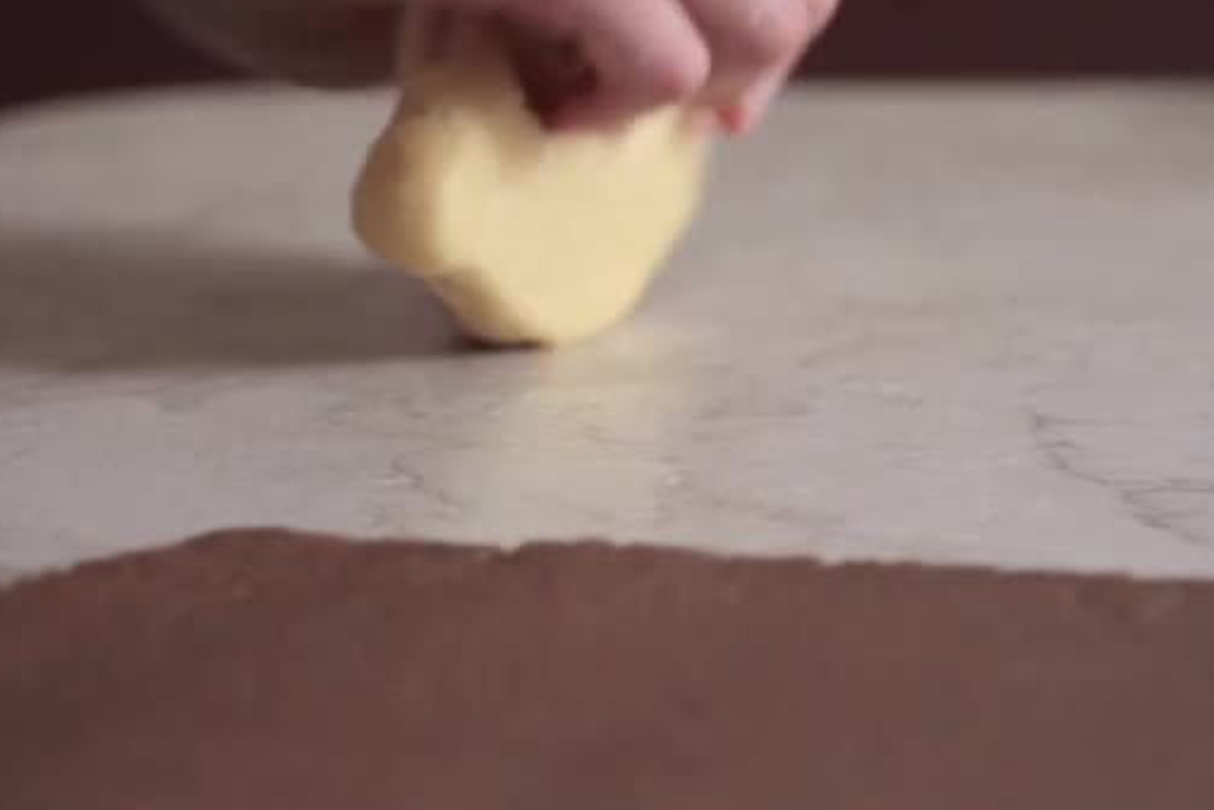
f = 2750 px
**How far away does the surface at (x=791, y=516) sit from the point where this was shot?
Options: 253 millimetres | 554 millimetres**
554 millimetres

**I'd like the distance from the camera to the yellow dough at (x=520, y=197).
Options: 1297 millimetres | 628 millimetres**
628 millimetres

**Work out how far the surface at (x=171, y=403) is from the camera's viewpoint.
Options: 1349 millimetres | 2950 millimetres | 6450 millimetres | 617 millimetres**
617 millimetres

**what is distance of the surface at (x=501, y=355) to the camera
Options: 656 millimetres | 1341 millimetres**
656 millimetres

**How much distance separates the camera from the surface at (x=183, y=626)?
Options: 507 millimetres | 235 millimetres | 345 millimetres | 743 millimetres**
507 millimetres

